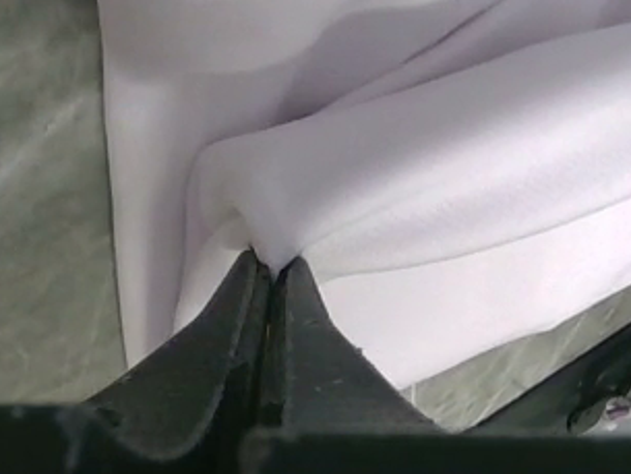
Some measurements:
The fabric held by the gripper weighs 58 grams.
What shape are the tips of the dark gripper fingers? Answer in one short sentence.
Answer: They taper to narrow points.
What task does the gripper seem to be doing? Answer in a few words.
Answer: Handling or folding cloth
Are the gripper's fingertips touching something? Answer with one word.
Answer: Yes
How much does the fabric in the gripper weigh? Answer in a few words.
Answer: 58 grams
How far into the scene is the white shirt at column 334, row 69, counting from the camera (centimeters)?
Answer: about 20.5 cm
